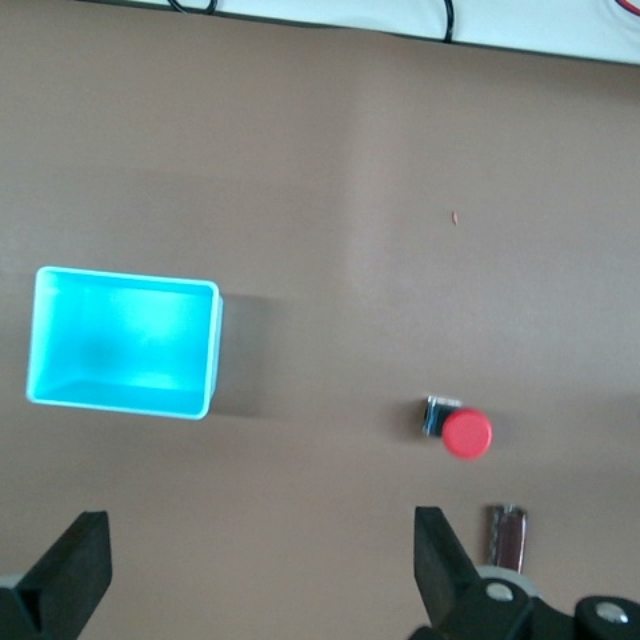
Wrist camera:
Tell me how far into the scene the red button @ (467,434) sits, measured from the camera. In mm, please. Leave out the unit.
408

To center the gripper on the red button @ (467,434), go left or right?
right

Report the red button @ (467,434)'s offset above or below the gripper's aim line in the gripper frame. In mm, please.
45 down

